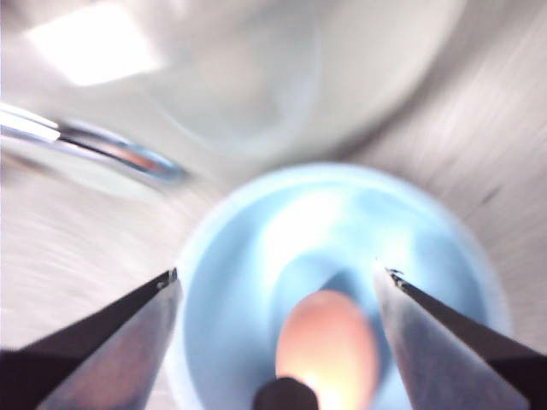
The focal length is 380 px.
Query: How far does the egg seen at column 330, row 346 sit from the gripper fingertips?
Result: The fingertips are 0.043 metres from the egg seen at column 330, row 346.
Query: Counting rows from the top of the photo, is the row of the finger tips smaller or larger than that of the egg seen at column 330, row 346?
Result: The row number is smaller for the finger tips.
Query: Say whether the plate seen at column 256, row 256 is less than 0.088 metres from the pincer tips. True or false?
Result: true
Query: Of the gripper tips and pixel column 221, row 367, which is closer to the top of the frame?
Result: The gripper tips are nearer the top of the frame than pixel column 221, row 367.
